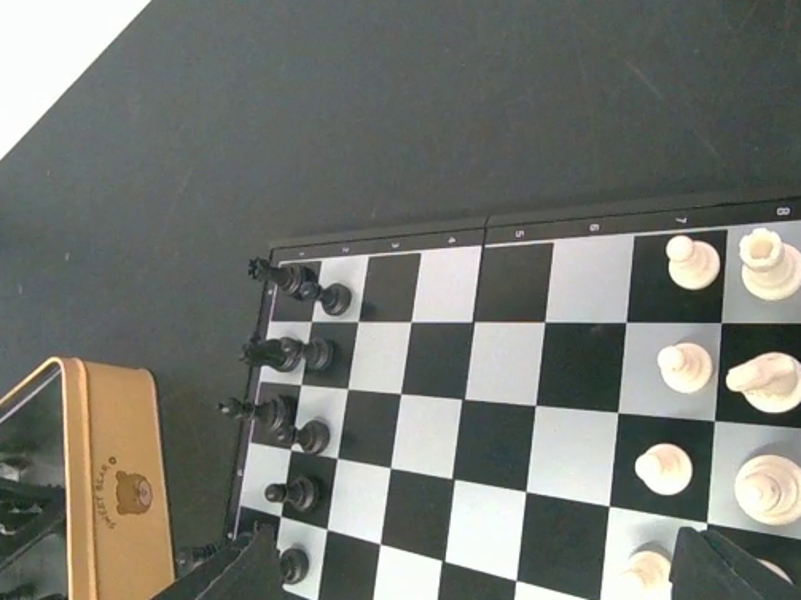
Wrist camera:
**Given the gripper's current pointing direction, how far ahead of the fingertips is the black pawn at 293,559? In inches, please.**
5.4

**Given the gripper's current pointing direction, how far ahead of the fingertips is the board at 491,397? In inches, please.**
5.4

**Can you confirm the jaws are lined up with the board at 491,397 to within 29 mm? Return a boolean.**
false

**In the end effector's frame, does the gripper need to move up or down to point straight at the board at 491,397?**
down

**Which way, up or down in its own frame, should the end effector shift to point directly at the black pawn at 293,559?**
down

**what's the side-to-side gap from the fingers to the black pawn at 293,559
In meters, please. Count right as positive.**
-0.079

